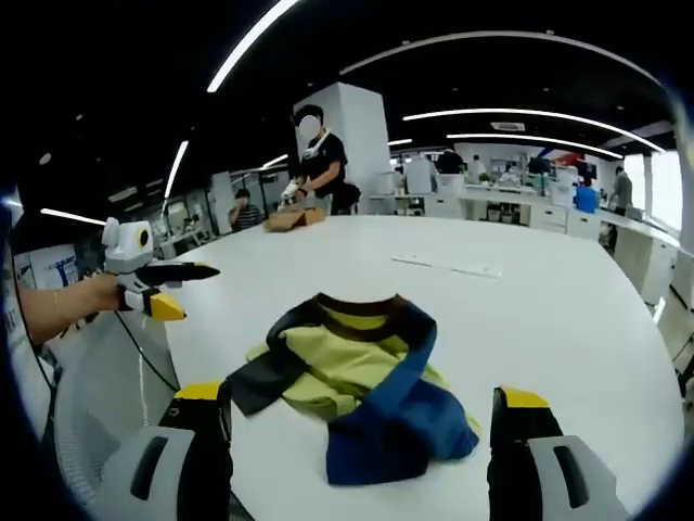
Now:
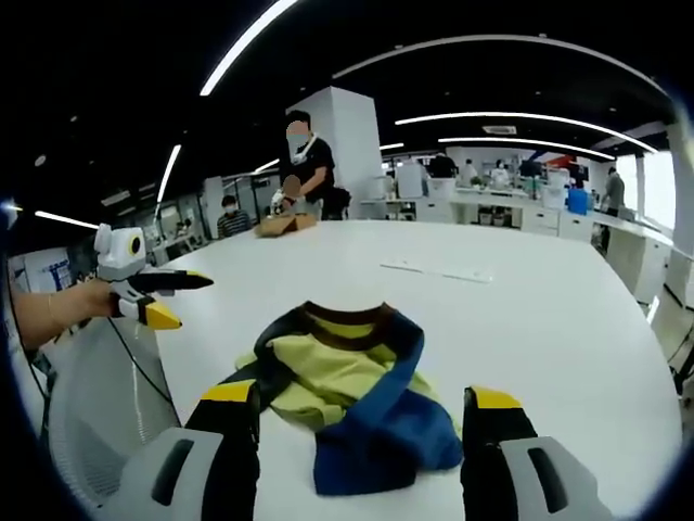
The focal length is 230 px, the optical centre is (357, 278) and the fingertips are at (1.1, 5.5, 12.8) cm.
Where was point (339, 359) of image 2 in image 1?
[352, 350]
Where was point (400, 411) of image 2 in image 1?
[413, 401]
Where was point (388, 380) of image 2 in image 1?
[401, 370]
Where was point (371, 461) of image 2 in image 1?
[386, 450]
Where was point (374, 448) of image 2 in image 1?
[389, 437]
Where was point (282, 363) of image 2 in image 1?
[294, 353]
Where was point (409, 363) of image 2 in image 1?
[421, 353]
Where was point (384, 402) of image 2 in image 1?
[397, 391]
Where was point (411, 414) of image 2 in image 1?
[424, 403]
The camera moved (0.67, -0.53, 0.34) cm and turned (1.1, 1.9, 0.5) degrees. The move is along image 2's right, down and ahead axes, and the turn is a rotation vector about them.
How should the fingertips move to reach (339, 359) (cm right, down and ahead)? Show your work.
Match in image 1: (352, 350)
Lens distortion: small
With the camera's turn undone = (352, 350) rotated by (-1.1, -1.9, -0.5) degrees = (345, 355)
Shift in x = 345 - 339 = 6 px, too small to triangulate
Depth: about 27.7 cm
Right of the camera: about -2.2 cm
Down from the camera: about 10.2 cm
Offset = (right, down, depth) - fingertips = (-2.2, 10.2, 27.7) - (1.1, 5.5, 12.8) = (-3.3, 4.7, 14.9) cm
Between the fingers? no
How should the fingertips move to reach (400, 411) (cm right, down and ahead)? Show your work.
Match in image 1: (413, 401)
Lens distortion: too large to triangulate
Depth: about 15.8 cm
Right of the camera: about 3.4 cm
Down from the camera: about 10.5 cm
Offset = (right, down, depth) - fingertips = (3.4, 10.5, 15.8) - (1.1, 5.5, 12.8) = (2.3, 5.0, 3.0) cm
Between the fingers? no
